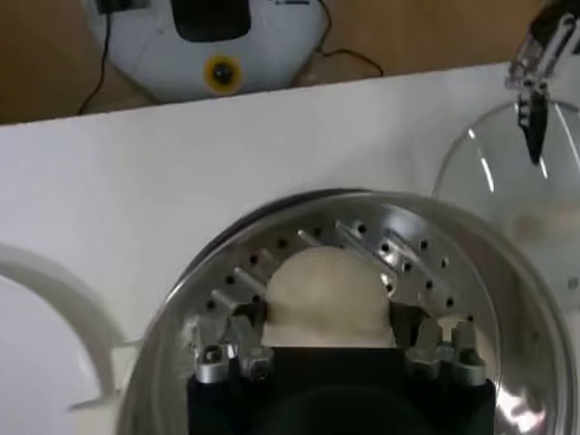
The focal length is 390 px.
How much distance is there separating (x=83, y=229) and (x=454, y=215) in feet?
1.181

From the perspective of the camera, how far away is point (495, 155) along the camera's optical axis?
46.8 cm

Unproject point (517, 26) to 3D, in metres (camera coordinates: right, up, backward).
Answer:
(0.762, 0.636, -1.268)

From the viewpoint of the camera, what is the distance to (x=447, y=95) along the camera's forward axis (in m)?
0.456

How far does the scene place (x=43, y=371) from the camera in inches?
16.10

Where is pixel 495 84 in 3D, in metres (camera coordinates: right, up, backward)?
(0.250, 0.161, -0.463)

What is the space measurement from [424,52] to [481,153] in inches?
36.22

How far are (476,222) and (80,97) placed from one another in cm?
111.3

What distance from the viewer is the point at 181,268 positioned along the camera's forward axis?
431mm

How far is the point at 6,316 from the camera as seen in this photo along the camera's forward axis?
398 mm

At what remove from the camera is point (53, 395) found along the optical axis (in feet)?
1.350

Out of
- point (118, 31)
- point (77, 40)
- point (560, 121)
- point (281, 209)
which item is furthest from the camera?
point (77, 40)

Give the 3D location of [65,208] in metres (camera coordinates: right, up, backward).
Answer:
(-0.228, 0.009, -0.409)

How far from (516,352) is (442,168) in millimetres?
228

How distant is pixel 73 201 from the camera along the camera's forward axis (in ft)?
1.342

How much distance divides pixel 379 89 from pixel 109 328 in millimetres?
397

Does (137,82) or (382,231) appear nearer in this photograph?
(382,231)

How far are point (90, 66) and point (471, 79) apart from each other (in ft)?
3.257

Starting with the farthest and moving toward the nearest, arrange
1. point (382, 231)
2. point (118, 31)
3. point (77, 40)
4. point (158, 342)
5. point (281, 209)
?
point (77, 40) → point (118, 31) → point (382, 231) → point (281, 209) → point (158, 342)

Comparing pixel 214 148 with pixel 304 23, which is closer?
pixel 214 148

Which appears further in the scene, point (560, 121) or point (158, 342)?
point (560, 121)

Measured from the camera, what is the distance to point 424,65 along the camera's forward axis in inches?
48.97

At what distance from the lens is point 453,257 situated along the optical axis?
0.312 metres
